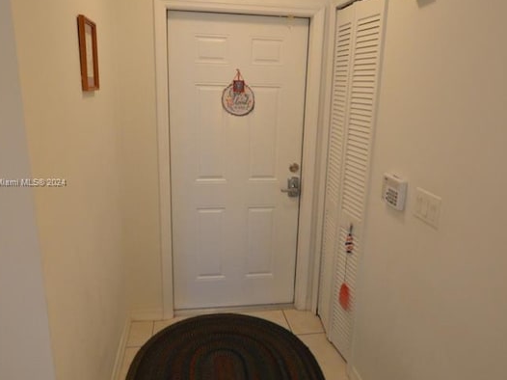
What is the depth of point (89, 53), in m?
1.46
